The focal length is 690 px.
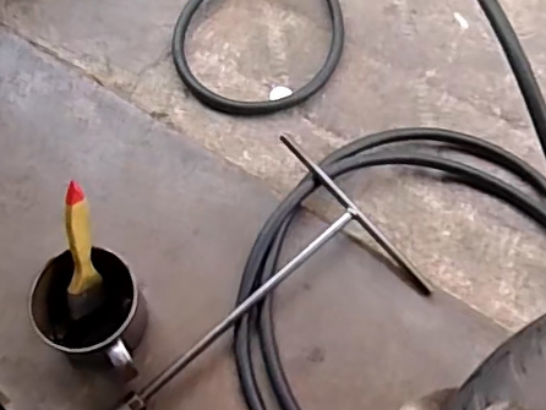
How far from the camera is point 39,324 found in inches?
22.50

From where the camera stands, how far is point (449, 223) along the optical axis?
68.9 centimetres

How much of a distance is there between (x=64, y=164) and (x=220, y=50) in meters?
0.222

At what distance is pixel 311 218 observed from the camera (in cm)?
67.2

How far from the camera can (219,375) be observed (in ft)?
2.001

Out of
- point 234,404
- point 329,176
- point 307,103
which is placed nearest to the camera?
point 234,404

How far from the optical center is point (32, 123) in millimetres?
714

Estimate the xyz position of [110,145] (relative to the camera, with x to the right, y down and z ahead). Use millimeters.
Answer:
(-168, -63, 704)

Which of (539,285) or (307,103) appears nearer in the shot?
(539,285)

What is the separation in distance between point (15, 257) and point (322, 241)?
0.289 meters

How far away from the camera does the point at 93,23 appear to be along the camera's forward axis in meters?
0.784

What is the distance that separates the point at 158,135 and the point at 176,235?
0.389ft

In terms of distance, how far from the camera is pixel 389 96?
0.765 meters

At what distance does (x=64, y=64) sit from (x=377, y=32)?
368 mm

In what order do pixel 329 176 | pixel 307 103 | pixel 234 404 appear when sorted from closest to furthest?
pixel 234 404
pixel 329 176
pixel 307 103

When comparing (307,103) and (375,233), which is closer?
(375,233)

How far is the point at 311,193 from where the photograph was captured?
673mm

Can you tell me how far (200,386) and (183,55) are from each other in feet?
1.192

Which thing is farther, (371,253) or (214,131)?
(214,131)

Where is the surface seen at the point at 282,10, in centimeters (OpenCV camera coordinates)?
(1.1, -23.4, 81.4)

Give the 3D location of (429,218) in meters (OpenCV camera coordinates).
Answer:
(0.151, 0.011, 0.689)

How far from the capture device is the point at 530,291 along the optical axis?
2.148 feet

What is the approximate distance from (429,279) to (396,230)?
5.5 cm
